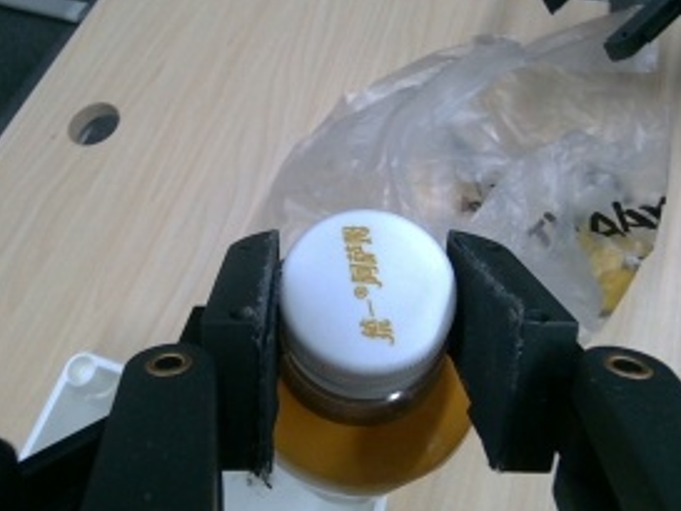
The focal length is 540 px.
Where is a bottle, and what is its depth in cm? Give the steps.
Position in the image: (372, 425)
Edge pixels: (371, 213), (371, 494)
Size in pixels = 494 - 213 = 281 px
Physical size ≈ 5.1 cm
Depth = focal length × physical size / size in pixels = 540 × 5.1 / 281 = 9.8 cm
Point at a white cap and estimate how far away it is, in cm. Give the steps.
Position in the image: (365, 277)
Edge pixels: (366, 210), (366, 397)
Size in pixels = 397 - 210 = 187 px
Physical size ≈ 3.4 cm
Depth = focal length × physical size / size in pixels = 540 × 3.4 / 187 = 9.8 cm
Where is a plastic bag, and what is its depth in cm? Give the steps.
Position in the image: (502, 143)
Edge pixels: (345, 100), (663, 187)
Size in pixels = √((663 - 345)² + (187 - 100)²) = 330 px
Physical size ≈ 23.3 cm
Depth = focal length × physical size / size in pixels = 540 × 23.3 / 330 = 38.1 cm
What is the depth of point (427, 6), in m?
0.519
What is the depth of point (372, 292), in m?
0.090
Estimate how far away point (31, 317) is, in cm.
42.0
